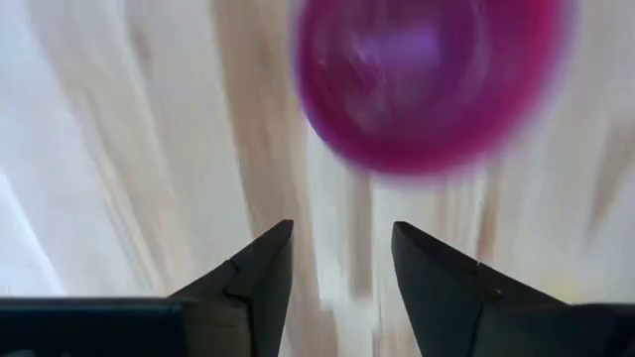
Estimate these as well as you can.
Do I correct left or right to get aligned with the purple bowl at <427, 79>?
right
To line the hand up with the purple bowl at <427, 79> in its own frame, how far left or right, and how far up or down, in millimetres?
58 to the right, then 46 up
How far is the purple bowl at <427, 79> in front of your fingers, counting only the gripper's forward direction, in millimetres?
119
